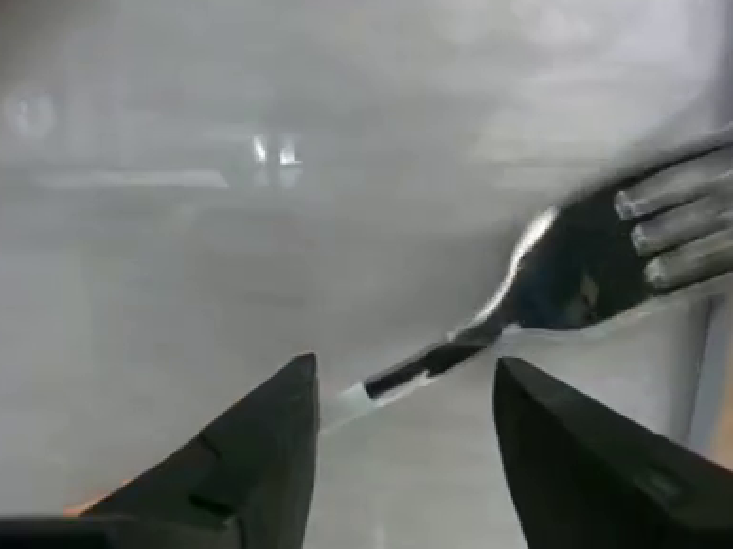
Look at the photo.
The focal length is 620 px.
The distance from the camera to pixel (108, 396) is 132 millimeters.
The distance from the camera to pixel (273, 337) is 130 millimeters.
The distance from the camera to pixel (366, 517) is 145 millimeters.
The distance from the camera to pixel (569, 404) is 84 millimeters.
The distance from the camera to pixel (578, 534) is 74 millimeters.
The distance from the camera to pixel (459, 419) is 137 millimeters.
